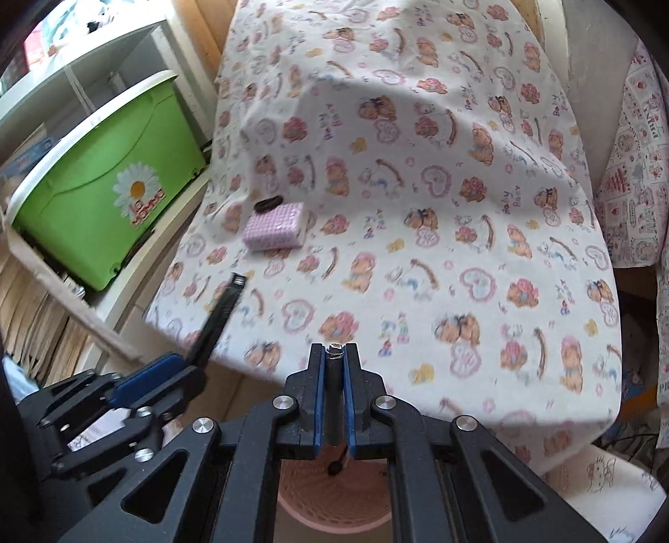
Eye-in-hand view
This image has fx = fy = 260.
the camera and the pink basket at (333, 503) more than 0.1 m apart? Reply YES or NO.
YES
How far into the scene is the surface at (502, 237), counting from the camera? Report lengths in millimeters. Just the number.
222
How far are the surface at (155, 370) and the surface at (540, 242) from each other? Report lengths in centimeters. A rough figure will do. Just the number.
35
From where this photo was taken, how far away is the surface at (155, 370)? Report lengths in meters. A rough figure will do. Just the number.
0.13
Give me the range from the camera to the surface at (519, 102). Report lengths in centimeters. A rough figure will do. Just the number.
22
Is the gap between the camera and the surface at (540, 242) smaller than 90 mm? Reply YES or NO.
NO
